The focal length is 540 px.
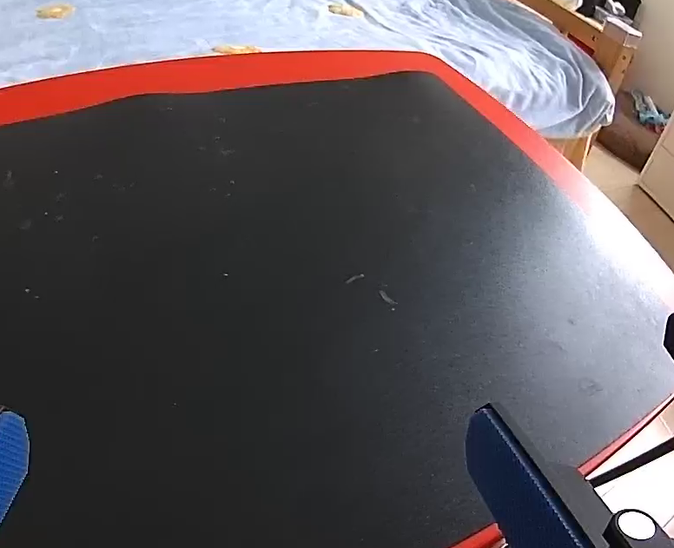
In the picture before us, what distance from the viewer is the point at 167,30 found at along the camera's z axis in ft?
2.35

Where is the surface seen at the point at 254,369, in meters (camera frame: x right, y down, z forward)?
(-0.046, 0.054, 0.295)

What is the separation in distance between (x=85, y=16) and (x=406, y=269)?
27.94 inches

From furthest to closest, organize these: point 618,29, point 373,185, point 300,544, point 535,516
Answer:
point 618,29 > point 373,185 > point 300,544 > point 535,516

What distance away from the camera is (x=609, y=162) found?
1.62m

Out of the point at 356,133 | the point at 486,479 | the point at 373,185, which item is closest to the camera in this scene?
the point at 486,479

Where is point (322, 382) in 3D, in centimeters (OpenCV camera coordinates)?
(-0.7, 6.1, 29.9)

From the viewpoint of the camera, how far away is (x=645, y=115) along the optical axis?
175.8cm

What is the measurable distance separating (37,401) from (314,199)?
0.812ft

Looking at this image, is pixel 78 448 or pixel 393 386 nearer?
pixel 78 448

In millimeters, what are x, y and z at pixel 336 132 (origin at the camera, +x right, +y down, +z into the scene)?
(2, -129, 479)

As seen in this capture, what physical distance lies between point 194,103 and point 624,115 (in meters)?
1.81

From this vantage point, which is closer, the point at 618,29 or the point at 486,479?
the point at 486,479

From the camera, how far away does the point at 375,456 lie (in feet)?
0.90

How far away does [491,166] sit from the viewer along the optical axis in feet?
1.62

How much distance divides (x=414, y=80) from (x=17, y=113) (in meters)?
0.43

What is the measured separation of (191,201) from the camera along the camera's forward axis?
378 mm

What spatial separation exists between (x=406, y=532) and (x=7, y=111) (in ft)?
1.57

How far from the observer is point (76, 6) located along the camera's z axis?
0.76 meters

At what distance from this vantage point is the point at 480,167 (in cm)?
48.9

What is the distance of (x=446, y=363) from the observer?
326 mm

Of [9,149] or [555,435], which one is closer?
[555,435]

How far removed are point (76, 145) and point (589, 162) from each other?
1599 millimetres
